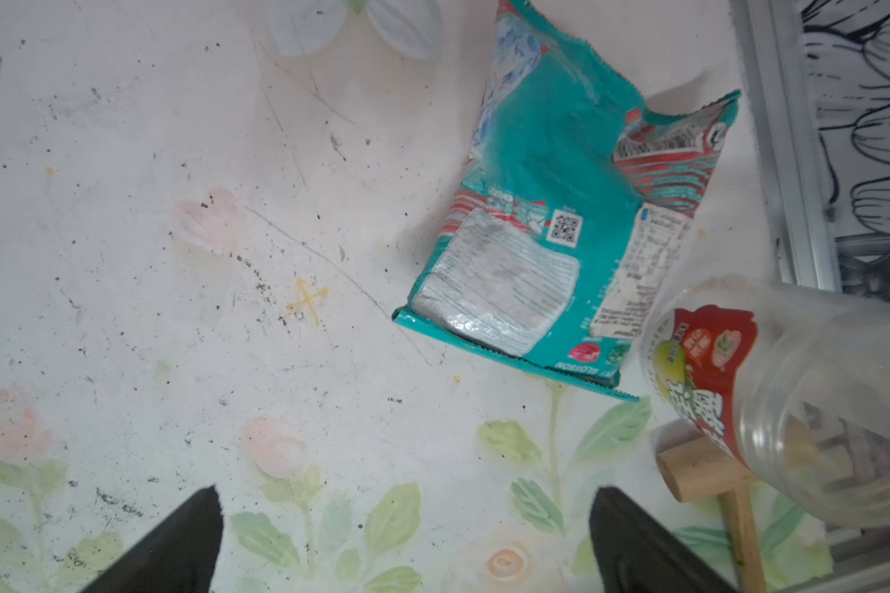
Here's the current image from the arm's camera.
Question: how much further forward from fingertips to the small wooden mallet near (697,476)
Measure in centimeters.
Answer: Still 8.3 centimeters.

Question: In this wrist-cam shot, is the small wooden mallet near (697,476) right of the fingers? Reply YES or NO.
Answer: YES

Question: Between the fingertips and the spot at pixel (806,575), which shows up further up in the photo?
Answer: The fingertips are further up in the photo.

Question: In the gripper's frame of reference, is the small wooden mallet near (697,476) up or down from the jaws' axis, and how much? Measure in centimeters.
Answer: The gripper should go 9.2 centimeters down.

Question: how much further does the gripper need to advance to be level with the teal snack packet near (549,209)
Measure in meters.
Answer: Estimated 0.091 meters.

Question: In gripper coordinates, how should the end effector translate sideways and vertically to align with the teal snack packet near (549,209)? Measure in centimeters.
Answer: The gripper should go 5.7 centimeters to the right and 4.5 centimeters up.

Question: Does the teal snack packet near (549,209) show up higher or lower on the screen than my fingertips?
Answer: In the 2D image, the teal snack packet near (549,209) appears higher than the fingertips.

